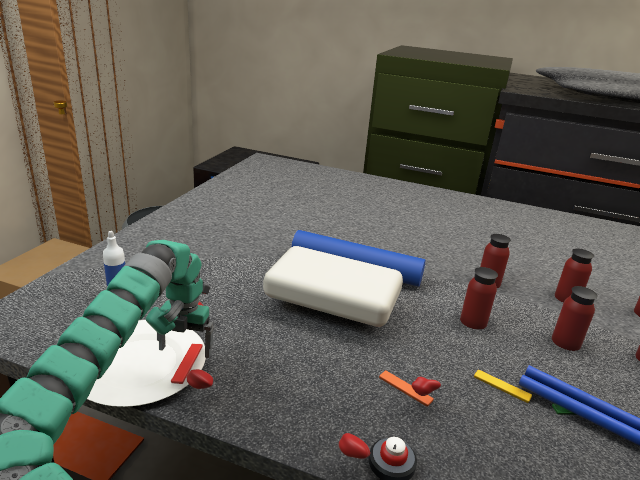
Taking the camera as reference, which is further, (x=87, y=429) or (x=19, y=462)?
(x=87, y=429)

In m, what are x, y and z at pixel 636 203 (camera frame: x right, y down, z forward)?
(1.567, -0.181, 2.512)

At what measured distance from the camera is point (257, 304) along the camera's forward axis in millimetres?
1627

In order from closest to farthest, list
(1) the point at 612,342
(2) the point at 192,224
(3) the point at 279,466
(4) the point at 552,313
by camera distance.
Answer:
1. (3) the point at 279,466
2. (1) the point at 612,342
3. (4) the point at 552,313
4. (2) the point at 192,224

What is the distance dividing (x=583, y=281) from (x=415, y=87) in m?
1.445

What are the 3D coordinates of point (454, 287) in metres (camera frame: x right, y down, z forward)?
(0.480, 0.169, 1.811)

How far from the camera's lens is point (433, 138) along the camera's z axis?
285.5cm

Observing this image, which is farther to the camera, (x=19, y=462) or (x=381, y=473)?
(x=381, y=473)

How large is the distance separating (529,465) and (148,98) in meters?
3.427

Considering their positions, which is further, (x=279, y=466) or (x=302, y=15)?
(x=302, y=15)

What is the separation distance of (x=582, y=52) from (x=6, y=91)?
3284mm

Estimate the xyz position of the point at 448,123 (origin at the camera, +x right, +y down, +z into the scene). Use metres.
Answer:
(0.696, -0.631, 2.749)

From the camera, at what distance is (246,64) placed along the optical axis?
12.790ft

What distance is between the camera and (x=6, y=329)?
142.8 cm

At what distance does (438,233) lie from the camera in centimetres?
220.2

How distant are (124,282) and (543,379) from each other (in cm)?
108.5

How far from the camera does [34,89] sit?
257.9 cm

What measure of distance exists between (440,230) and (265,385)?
47.79 inches

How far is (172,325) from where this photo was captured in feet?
3.868

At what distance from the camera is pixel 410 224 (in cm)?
226.4

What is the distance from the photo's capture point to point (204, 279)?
5.693 ft

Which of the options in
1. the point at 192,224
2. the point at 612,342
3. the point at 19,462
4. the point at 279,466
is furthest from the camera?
the point at 192,224

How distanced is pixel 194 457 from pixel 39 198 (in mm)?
1825
